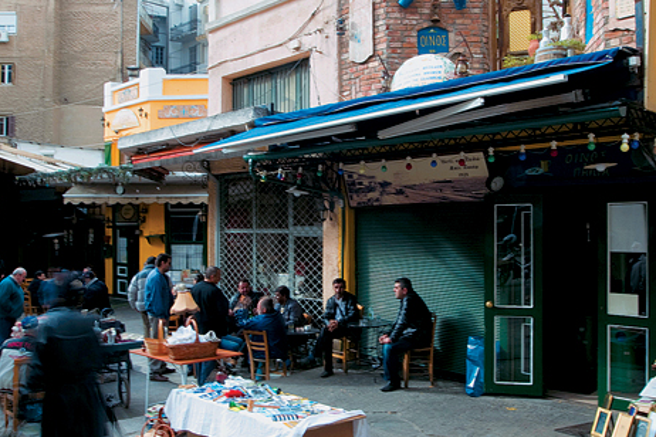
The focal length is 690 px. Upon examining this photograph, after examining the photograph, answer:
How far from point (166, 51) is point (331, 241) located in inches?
1334

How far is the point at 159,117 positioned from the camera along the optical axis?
19.2m

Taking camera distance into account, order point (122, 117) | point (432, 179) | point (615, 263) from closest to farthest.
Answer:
point (615, 263), point (432, 179), point (122, 117)

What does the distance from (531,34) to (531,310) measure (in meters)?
4.37

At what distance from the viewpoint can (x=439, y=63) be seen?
30.1 ft

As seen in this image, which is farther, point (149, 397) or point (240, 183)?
point (240, 183)

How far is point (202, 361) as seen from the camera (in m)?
8.10

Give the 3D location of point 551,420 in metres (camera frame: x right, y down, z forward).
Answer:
(2.52, 2.28, 7.76)

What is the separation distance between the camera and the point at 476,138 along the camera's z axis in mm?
8420

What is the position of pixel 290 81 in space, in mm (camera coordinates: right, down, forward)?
(-687, -2533, 12769)

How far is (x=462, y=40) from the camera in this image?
10.7 m

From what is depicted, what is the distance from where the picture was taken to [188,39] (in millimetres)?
42068

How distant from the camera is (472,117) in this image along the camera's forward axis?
7.19 metres

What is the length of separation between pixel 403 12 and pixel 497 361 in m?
5.49

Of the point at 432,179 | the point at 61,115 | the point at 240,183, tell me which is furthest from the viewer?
the point at 61,115

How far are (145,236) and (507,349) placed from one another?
537 inches

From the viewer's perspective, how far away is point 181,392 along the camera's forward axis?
6605 mm

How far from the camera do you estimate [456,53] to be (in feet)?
34.9

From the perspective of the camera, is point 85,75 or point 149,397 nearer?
point 149,397

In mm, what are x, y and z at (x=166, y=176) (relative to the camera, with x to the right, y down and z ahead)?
(-3912, -1026, 16967)

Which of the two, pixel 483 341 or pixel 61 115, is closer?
pixel 483 341

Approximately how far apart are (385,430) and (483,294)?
277 cm

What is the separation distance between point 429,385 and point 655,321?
3.19m
